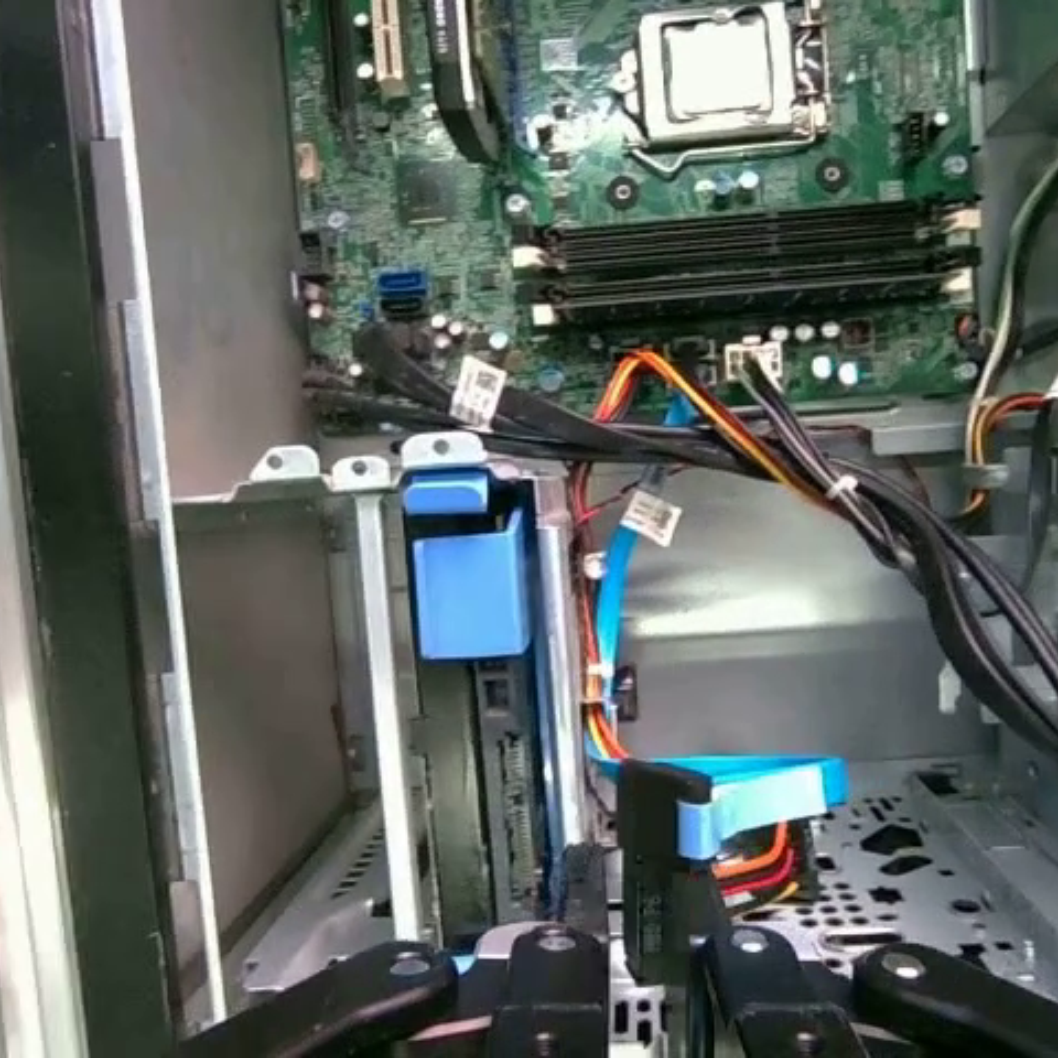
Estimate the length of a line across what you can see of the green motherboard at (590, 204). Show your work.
Actual size ≈ 23.9 cm
Edge pixels: (298, 204), (970, 204)
Apparent size = 970 − 298 = 672 px
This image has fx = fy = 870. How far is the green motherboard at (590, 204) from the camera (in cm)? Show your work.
Depth = focal length × actual size / apparent size = 870 × 23.9 / 672 = 30.9 cm
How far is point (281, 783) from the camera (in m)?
0.270
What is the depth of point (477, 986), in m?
0.107
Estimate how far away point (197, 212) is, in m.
0.243
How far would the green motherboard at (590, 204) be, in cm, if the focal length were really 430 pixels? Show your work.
Depth = focal length × actual size / apparent size = 430 × 23.9 / 672 = 15.3 cm
